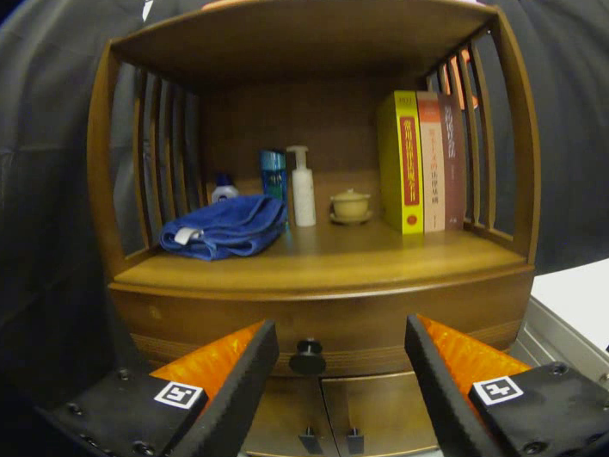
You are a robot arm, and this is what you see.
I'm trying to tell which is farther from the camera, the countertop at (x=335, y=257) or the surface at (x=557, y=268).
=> The surface at (x=557, y=268)
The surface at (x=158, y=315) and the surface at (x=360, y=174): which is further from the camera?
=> The surface at (x=360, y=174)
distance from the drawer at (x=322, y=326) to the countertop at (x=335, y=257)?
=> Approx. 11.1 cm
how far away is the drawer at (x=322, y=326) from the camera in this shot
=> Approx. 29.3 cm
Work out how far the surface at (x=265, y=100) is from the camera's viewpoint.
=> Approx. 61.2 cm
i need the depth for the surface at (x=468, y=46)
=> Approx. 34.8 cm
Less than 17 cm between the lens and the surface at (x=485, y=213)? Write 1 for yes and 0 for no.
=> 0
